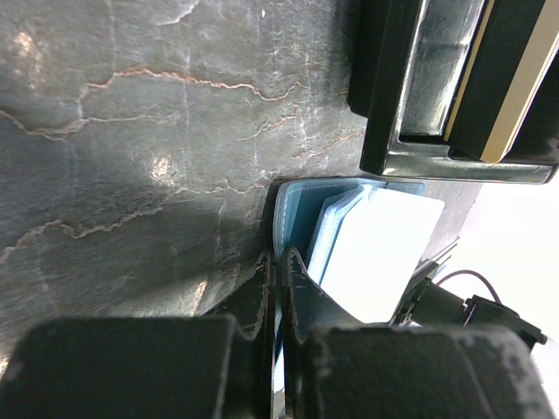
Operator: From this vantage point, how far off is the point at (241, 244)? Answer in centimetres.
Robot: 13.4 cm
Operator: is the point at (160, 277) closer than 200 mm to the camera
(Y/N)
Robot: Y
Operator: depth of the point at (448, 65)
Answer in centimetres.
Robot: 10.8 cm
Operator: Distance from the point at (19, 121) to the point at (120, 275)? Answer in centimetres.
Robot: 4.7 cm
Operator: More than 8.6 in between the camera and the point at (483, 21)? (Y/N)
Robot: N
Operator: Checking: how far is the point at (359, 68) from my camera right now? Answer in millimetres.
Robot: 138 mm
